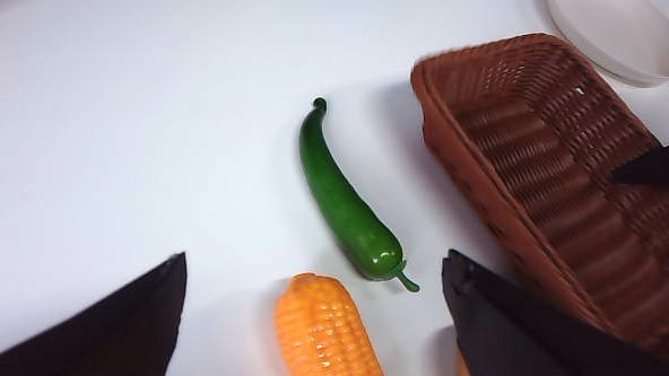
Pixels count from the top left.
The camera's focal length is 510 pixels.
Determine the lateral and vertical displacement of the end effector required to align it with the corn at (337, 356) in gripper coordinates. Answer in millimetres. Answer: right by 11 mm / down by 115 mm
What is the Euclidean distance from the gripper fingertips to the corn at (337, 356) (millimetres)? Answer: 153 mm
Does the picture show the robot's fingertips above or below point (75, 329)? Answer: above
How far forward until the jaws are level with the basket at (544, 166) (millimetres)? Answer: 301 mm
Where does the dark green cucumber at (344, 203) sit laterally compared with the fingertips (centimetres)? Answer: right by 1.9 cm
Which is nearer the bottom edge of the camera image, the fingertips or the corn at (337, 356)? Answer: the corn at (337, 356)
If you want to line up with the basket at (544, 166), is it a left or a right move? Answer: right
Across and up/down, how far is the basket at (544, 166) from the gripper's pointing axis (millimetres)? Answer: right by 196 mm / down by 84 mm
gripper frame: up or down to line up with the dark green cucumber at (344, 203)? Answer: down
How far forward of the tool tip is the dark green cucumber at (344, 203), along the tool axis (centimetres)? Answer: 20.4 cm
